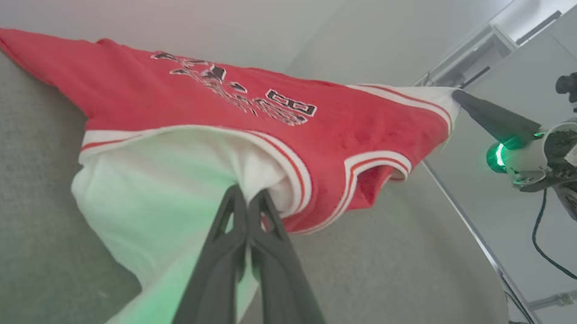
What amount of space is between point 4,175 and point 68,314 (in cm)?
8.1

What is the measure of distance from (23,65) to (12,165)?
0.272ft

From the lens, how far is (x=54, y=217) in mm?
143

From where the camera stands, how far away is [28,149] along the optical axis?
0.501 feet

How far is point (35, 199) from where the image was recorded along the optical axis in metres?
0.141

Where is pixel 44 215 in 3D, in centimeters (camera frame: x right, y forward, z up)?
(-12.6, 14.0, -2.9)

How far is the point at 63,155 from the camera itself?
0.164 m

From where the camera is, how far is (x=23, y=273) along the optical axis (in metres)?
0.122

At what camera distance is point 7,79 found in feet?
0.549

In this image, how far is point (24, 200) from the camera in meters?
0.138

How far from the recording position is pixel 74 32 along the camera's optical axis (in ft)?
1.019

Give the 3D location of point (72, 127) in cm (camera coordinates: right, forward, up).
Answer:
(-14.2, 17.7, 2.2)

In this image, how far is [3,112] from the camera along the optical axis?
15.5cm

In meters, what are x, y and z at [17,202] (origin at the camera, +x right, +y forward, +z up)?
(-0.138, 0.135, -0.022)

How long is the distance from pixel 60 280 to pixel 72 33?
0.311m
